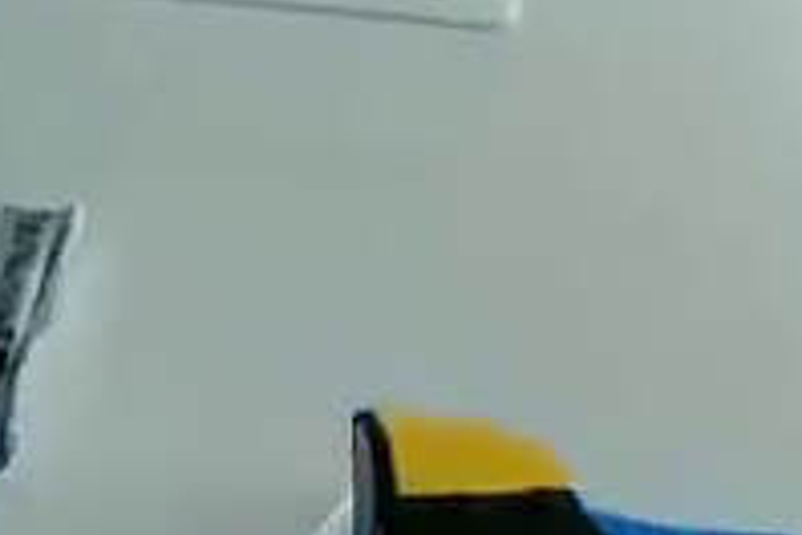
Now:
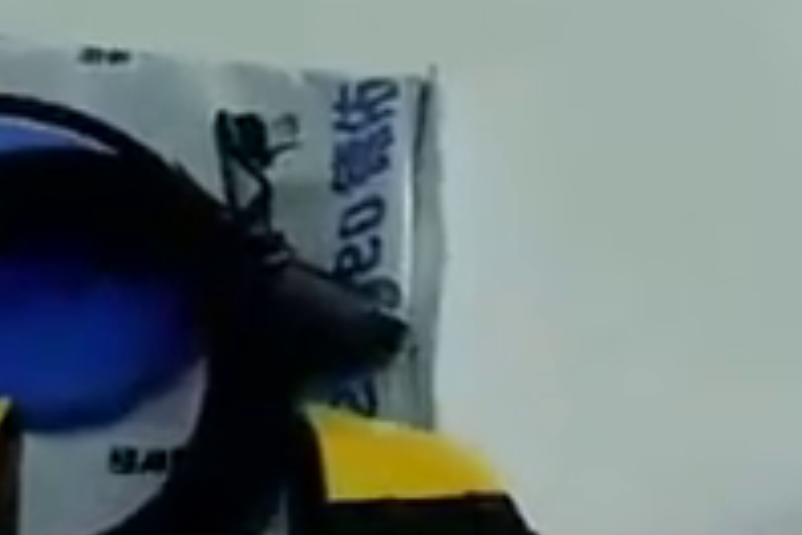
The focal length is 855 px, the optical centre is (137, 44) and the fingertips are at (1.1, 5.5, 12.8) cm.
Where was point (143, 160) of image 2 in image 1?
out of view
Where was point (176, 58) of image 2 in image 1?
out of view
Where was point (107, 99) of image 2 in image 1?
out of view
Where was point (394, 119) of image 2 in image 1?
[43, 235]
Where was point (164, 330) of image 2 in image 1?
out of view
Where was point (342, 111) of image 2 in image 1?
[19, 230]
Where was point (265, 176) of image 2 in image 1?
out of view
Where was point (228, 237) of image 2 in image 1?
out of view
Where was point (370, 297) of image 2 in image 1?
out of view
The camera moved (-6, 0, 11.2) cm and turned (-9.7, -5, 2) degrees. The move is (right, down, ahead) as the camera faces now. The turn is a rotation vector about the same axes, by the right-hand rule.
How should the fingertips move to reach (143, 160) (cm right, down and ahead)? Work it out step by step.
In image 1: out of view, so can't triangulate
Depth ≈ 16.8 cm
Right of the camera = (x − centre x) × depth / focal length = (143 − 137) × 16.8 / 855 = 0.1 cm
Down from the camera = (y − centre y) × depth / focal length = (160 − 44) × 16.8 / 855 = 2.3 cm
Offset = (right, down, depth) − fingertips = (0.1, 2.3, 16.8) − (1.1, 5.5, 12.8) = (-1.0, -3.2, 4.0) cm
Between the fingers? no
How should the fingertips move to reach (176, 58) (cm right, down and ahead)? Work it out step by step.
In image 1: out of view, so can't triangulate
Depth ≈ 21.1 cm
Right of the camera = (x − centre x) × depth / focal length = (176 − 137) × 21.1 / 855 = 1.0 cm
Down from the camera = (y − centre y) × depth / focal length = (58 − 44) × 21.1 / 855 = 0.3 cm
Offset = (right, down, depth) − fingertips = (1.0, 0.3, 21.1) − (1.1, 5.5, 12.8) = (-0.1, -5.2, 8.3) cm
Between the fingers? no
